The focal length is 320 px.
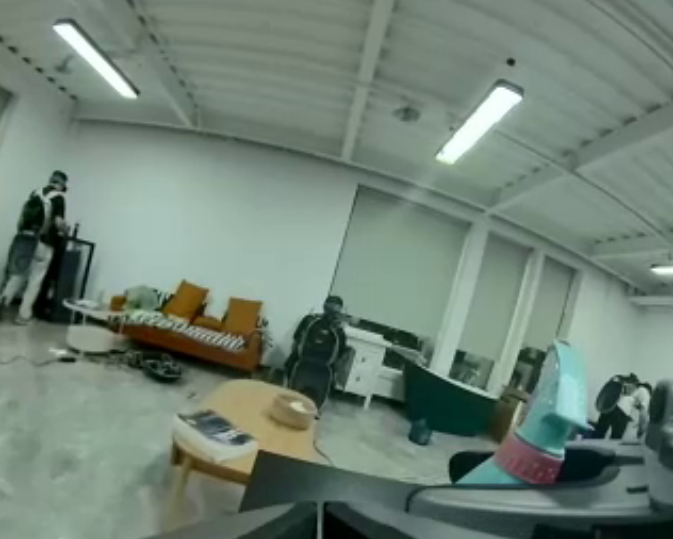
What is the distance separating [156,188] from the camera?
366.8cm

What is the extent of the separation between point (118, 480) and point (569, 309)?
5320 millimetres

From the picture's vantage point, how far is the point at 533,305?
411.2 centimetres

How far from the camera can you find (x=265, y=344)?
10.971 feet

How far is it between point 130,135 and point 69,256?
1.743 meters

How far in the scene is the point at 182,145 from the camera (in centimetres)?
376.6

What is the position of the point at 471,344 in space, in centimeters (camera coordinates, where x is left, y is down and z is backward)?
(-178.1, 92.0, -396.9)

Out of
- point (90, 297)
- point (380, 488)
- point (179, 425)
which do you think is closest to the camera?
point (380, 488)

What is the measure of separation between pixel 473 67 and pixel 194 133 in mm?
3171

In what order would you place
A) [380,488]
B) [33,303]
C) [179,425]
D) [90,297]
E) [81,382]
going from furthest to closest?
1. [90,297]
2. [33,303]
3. [81,382]
4. [179,425]
5. [380,488]

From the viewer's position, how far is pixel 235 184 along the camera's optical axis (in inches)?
149.35

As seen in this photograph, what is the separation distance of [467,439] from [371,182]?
3158mm

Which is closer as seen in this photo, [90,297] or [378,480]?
[378,480]

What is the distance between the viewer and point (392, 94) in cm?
258.6

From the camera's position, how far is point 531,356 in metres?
4.067

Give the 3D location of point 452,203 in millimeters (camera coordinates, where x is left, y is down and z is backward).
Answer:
(-1460, -866, -4065)

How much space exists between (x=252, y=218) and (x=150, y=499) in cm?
319.7

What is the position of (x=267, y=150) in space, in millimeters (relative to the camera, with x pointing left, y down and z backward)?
(816, -1467, -3883)

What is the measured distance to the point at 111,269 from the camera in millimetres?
3488

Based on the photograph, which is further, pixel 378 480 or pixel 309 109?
pixel 309 109

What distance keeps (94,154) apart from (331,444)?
175.77 inches

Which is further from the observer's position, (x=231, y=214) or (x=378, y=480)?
(x=231, y=214)

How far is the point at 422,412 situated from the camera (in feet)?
10.019
